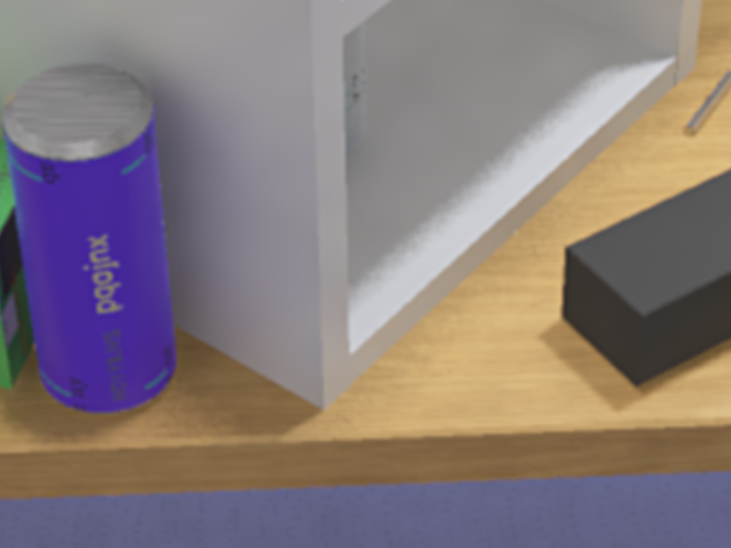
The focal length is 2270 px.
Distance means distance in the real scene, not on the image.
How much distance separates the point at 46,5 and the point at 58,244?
0.09 metres

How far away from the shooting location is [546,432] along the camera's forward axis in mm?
858

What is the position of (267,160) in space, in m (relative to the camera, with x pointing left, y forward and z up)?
(0.034, 0.798, 0.040)

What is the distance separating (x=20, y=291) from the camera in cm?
86.4

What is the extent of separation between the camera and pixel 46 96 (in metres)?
0.79

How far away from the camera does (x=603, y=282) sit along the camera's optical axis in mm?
859

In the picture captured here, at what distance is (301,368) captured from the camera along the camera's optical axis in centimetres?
85.8

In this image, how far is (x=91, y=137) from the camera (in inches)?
30.49

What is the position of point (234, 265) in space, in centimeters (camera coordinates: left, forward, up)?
(4.9, 84.8, 0.3)

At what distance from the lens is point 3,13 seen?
852mm

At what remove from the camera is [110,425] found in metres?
0.86

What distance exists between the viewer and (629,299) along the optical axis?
2.793 feet

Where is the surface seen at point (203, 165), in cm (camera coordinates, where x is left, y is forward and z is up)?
(5.9, 82.4, 3.9)
